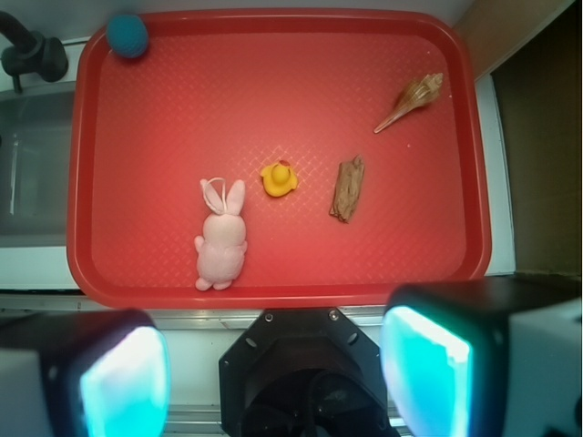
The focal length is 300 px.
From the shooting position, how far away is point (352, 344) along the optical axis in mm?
248

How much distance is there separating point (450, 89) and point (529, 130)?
0.09m

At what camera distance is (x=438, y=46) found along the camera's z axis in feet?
1.01

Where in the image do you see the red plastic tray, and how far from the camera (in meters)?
(401,264), 0.288 meters

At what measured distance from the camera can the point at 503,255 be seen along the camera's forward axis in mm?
297

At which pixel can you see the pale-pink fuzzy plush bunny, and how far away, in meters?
[220,238], 0.251 meters

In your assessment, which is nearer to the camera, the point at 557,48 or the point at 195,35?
the point at 557,48

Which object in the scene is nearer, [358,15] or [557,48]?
[557,48]

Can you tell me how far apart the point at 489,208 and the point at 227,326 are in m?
0.28

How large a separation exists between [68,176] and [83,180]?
0.03m

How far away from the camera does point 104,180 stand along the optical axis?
0.29 metres

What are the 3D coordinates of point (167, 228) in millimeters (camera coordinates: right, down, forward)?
(-106, 6, 289)

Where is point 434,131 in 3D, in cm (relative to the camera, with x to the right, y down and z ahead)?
(16.1, -9.3, 29.9)

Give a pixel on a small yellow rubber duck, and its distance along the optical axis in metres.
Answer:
[280,177], 0.276 metres

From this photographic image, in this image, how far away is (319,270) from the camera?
0.943ft

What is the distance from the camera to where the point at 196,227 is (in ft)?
0.95

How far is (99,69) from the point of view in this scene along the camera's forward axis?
0.30 metres

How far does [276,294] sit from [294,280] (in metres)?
0.02

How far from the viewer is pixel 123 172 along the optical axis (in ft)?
0.96
